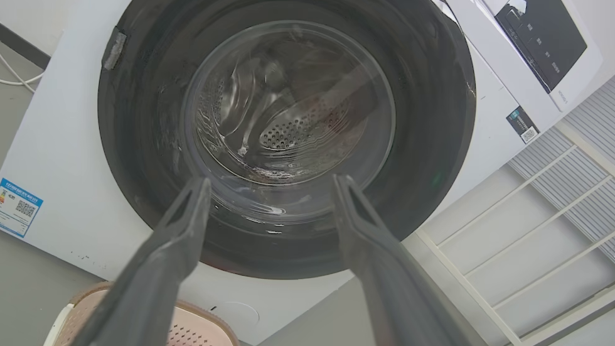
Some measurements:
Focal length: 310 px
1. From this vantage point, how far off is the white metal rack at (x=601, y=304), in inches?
Roughly 61.6 in
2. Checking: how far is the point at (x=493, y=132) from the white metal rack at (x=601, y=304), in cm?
Roughly 172.3 cm
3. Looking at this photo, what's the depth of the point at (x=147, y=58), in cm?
Roughly 34.5 cm
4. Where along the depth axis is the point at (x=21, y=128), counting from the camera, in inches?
Roughly 15.4 in
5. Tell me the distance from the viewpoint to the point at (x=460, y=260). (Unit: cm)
Roughly 194.7 cm
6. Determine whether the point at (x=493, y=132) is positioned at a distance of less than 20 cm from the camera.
No
